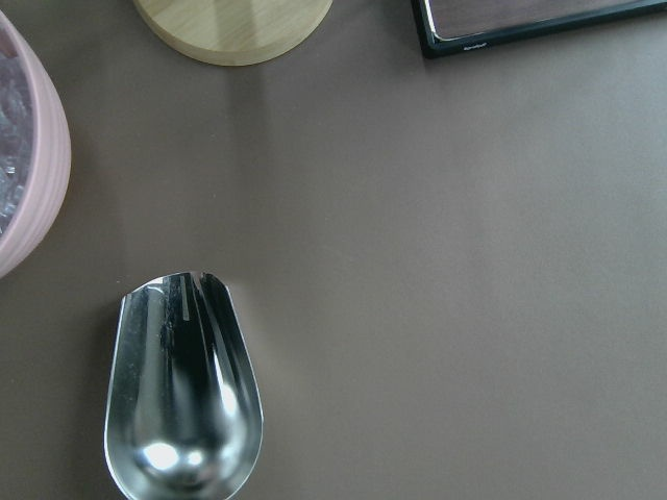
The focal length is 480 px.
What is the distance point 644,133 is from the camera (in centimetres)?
34.1

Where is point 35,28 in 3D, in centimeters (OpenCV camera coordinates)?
(-21.4, -15.7, 34.3)

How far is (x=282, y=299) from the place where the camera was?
33.8 centimetres

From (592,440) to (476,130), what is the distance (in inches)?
9.10

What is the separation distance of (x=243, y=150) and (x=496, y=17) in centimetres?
19.9

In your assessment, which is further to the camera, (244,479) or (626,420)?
(626,420)

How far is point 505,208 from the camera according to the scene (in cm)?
33.9

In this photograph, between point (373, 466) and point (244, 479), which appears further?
point (373, 466)

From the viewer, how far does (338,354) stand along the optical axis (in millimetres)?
337

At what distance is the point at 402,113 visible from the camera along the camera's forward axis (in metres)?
0.341

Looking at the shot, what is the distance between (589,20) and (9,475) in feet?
1.685

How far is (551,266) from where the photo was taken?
0.338m

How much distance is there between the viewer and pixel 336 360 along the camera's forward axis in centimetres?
33.6

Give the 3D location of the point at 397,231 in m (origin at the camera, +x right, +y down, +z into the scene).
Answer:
(0.044, -0.012, 0.339)

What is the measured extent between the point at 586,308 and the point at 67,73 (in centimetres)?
40.3

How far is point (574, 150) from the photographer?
34.1cm

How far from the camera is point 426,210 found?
1.114 feet

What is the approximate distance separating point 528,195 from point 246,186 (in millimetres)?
199

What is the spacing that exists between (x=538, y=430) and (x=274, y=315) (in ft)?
0.658

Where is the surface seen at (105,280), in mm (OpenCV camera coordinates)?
(-161, 23, 338)
